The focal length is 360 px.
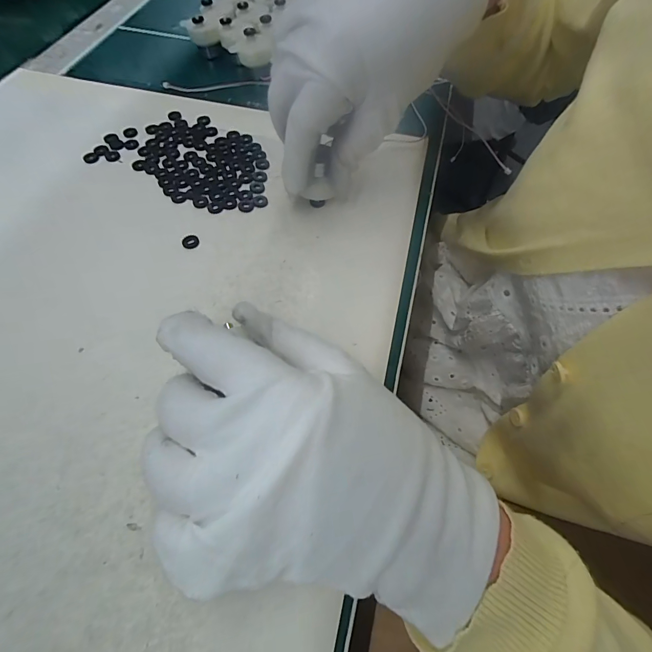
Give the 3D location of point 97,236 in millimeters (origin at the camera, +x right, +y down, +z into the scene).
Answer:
(-150, -59, 233)

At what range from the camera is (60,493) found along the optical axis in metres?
0.164

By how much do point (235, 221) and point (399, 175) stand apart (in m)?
0.129

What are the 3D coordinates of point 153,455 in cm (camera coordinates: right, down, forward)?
(-6.7, 5.0, 13.7)

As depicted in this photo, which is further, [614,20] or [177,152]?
[177,152]

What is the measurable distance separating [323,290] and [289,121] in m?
0.099

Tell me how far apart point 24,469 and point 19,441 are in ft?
0.048

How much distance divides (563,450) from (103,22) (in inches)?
21.80

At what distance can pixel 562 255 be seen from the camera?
187 millimetres

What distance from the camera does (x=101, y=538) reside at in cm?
15.5

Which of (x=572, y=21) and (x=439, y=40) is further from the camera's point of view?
(x=572, y=21)

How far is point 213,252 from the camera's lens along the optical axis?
0.232 m

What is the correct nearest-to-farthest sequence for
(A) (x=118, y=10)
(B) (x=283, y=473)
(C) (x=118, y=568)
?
(B) (x=283, y=473), (C) (x=118, y=568), (A) (x=118, y=10)

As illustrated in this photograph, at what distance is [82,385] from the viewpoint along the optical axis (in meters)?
0.188

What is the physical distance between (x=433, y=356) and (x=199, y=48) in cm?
36.6

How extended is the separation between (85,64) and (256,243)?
0.281 meters

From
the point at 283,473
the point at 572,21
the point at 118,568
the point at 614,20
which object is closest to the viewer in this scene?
the point at 283,473

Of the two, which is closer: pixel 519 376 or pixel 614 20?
pixel 614 20

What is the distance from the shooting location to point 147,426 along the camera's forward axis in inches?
7.05

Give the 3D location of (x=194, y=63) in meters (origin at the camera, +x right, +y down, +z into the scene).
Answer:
(-0.128, -0.255, 0.345)

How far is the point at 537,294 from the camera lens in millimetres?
209

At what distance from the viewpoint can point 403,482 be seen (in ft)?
0.416

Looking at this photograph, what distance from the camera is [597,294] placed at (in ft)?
0.576
